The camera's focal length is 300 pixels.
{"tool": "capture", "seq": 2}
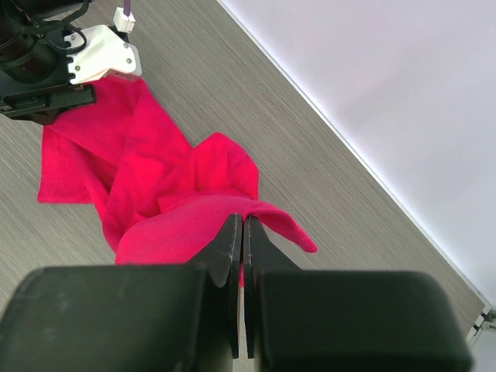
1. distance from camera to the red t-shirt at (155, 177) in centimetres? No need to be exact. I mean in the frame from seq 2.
Around 43 centimetres.
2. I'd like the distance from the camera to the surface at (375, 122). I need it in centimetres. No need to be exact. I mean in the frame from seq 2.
Around 49 centimetres.
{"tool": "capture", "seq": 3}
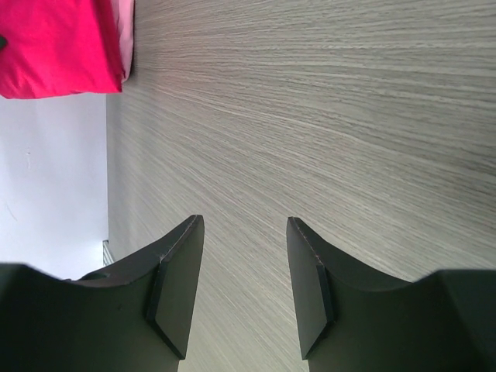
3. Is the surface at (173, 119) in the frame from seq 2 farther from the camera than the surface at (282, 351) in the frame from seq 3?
Yes.
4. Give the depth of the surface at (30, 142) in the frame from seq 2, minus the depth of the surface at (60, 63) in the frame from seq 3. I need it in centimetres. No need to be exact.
-7 centimetres.
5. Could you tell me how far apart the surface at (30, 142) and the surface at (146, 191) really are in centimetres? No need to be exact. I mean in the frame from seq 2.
Around 19 centimetres.
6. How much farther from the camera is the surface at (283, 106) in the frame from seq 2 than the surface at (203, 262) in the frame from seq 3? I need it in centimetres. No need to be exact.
15 centimetres.
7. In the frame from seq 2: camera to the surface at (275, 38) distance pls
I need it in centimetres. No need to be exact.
Around 53 centimetres.
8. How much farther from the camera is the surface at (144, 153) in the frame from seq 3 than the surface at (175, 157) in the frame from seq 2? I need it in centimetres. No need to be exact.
9 centimetres.
